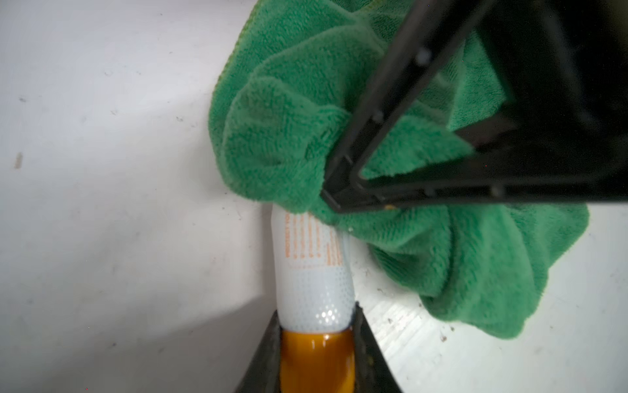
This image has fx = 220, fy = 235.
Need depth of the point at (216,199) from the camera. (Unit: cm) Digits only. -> 10.7
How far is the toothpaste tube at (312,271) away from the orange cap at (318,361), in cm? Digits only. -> 2.7
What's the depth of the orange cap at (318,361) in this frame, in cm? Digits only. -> 7.5
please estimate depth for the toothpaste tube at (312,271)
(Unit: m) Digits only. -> 0.084
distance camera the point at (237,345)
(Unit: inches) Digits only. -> 3.6
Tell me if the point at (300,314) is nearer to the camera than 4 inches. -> Yes.
